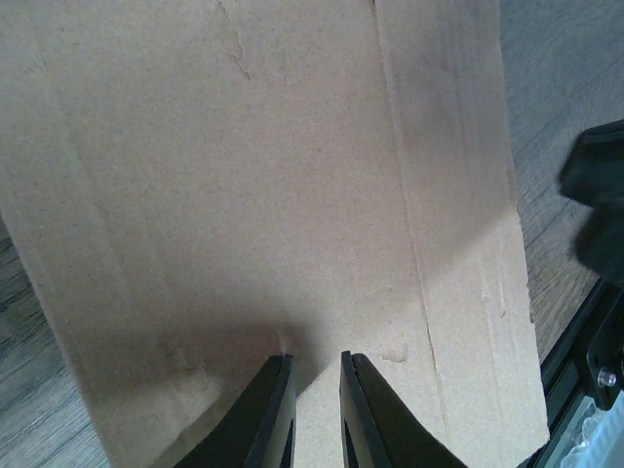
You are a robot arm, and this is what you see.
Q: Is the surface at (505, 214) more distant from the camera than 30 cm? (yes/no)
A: No
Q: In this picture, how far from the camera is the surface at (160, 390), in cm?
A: 8.0 cm
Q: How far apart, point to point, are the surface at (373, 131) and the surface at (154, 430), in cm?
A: 8.8 cm
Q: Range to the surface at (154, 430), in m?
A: 0.080 m
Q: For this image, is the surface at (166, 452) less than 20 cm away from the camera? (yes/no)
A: Yes
